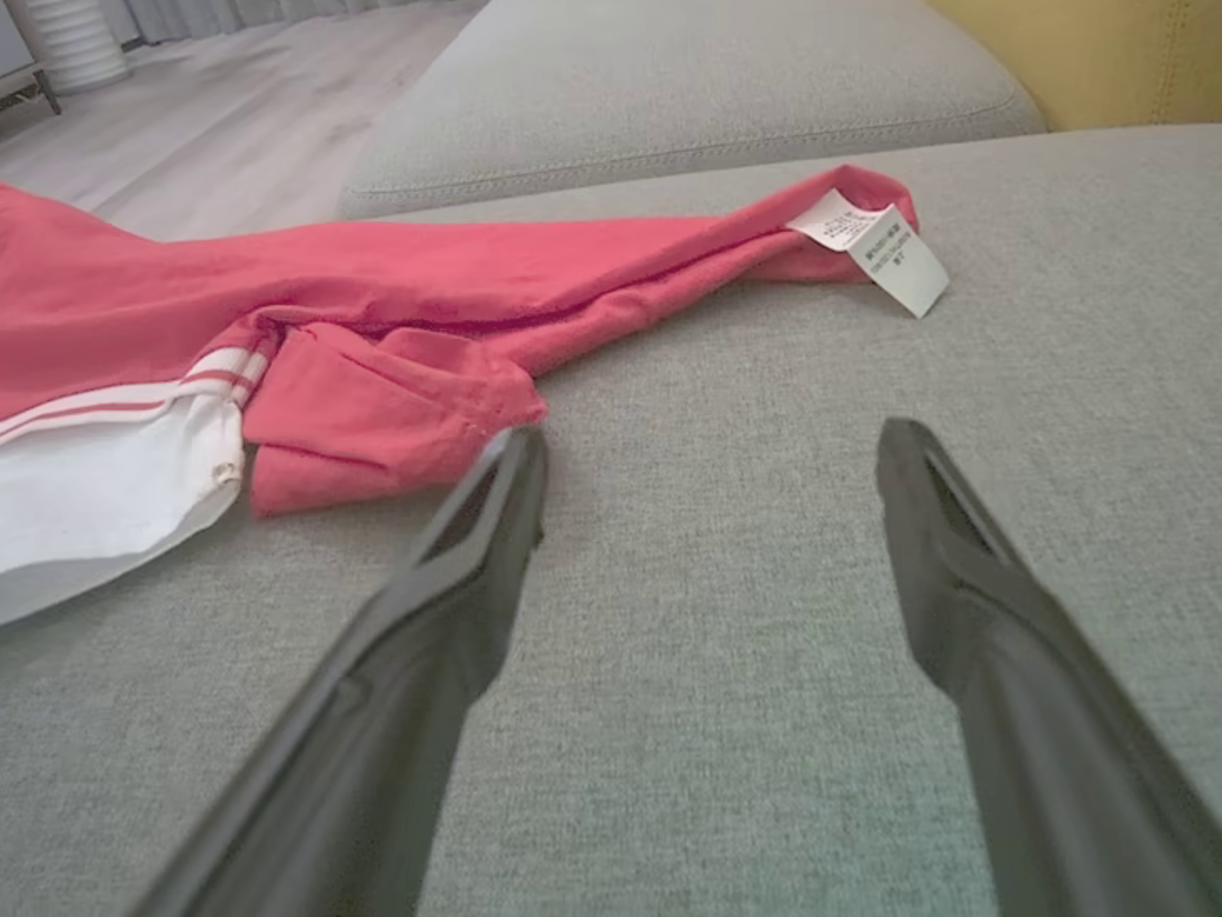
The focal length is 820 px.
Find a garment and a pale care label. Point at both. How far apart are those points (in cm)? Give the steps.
Garment: at (27, 461), depth ≈ 25.8 cm
Pale care label: at (872, 235), depth ≈ 27.6 cm
Offset across the image ≈ 28.4 cm
Depth offset = 27.6 − 25.8 = 1.8 cm
Total distance = √(offset across the image² + depth offset²) = √(28.4² + 1.8²) = 28.5 cm
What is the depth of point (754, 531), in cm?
20.5
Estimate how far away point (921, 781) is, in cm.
15.6
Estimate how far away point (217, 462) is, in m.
0.23
